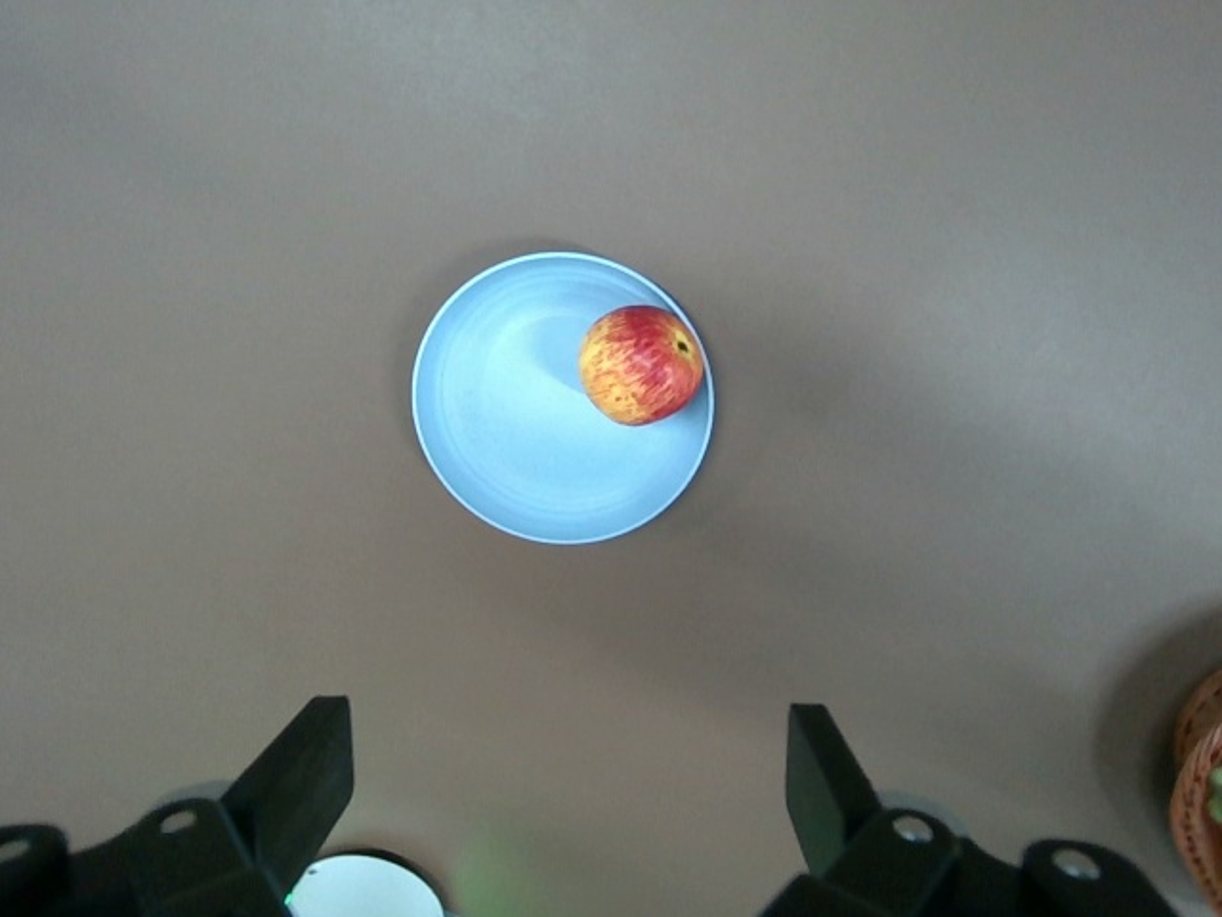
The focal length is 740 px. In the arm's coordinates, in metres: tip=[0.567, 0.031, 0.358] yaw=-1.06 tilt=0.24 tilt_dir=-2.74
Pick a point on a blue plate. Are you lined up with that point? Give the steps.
Blue plate: pixel (510, 430)
Spot straight below the gripper: (611, 412)
Gap right in the picture ≈ -0.072 m
Gap up in the picture ≈ -0.027 m
Picture right, in the arm's axes = (cos(yaw), sin(yaw)) = (cos(-1.06), sin(-1.06)) = (0.489, -0.872)
Picture up, in the arm's axes = (-sin(yaw), cos(yaw)) = (0.872, 0.489)
Move = gap right × picture right + gap up × picture up = -0.072 × (0.489, -0.872) + (-0.027) × (0.872, 0.489) = (-0.059, 0.050) m
Target = tip + move = (0.567, 0.031) + (-0.059, 0.050) = (0.508, 0.081) m
Length of the move = √((-0.059)² + 0.050²) = 0.077 m
Lined up (within 0.02 m)? 0.077 ≥ 0.02, so no
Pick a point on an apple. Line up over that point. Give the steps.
Apple: pixel (638, 358)
Spot straight below the gripper: (611, 412)
Gap right in the picture ≈ 0.017 m
Gap up in the picture ≈ 0.035 m
Picture right, in the arm's axes = (cos(yaw), sin(yaw)) = (cos(-1.06), sin(-1.06)) = (0.489, -0.872)
Picture up, in the arm's axes = (-sin(yaw), cos(yaw)) = (0.872, 0.489)
Move = gap right × picture right + gap up × picture up = 0.017 × (0.489, -0.872) + 0.035 × (0.872, 0.489) = (0.039, 0.002) m
Target = tip + move = (0.567, 0.031) + (0.039, 0.002) = (0.606, 0.033) m
Length of the move = √(0.039² + 0.002²) = 0.039 m
Already lined up (within 0.02 m)? 0.039 ≥ 0.02, so no
